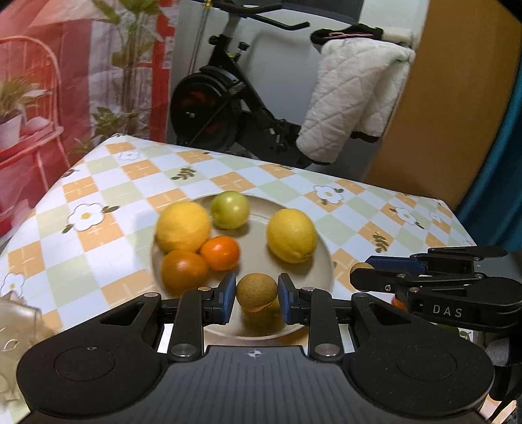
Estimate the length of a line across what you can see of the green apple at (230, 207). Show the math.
Physical span ~ 4.5 cm
Edges: (230, 190), (230, 230)
Span in the image = 230 - 190 = 40 px
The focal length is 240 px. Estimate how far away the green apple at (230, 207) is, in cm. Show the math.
Distance = focal length * physical span / span in the image = 240 * 4.5 / 40 = 27.0 cm
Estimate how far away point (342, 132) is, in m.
0.74
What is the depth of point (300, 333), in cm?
21.3
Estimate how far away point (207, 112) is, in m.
1.12
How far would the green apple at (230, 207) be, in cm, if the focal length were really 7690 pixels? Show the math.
Distance = focal length * physical span / span in the image = 7690 * 4.5 / 40 = 865.1 cm
